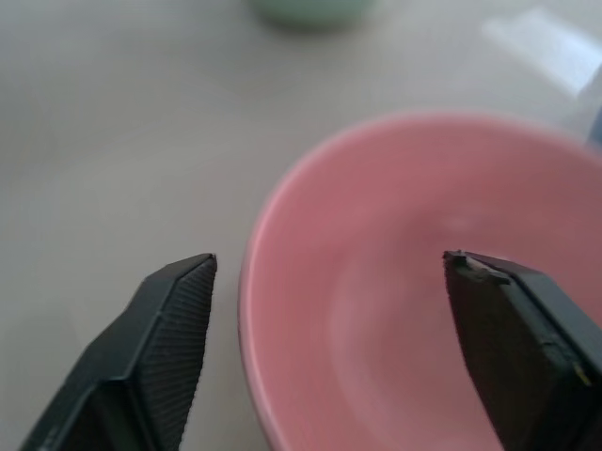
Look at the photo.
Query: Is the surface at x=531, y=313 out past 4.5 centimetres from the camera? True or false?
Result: true
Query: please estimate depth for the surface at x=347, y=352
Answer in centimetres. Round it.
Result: about 12 centimetres
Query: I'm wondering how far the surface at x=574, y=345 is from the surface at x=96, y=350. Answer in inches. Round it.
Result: about 3 inches
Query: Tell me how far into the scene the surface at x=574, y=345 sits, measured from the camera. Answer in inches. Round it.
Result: about 2 inches
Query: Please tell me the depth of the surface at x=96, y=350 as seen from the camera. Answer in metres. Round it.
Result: about 0.06 metres
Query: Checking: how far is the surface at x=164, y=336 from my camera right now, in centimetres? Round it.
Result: about 7 centimetres
